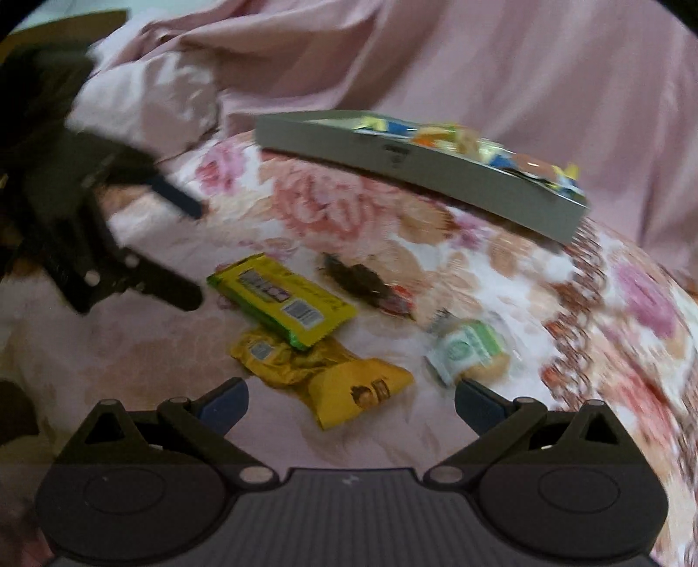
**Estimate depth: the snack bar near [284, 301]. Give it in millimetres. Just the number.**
218

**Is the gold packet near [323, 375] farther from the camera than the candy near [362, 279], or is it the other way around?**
candy

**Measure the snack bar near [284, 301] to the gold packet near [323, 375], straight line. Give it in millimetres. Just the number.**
69

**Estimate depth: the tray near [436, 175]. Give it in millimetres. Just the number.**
244

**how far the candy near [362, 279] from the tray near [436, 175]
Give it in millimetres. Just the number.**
107

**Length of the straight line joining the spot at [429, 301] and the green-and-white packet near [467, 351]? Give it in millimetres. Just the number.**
67

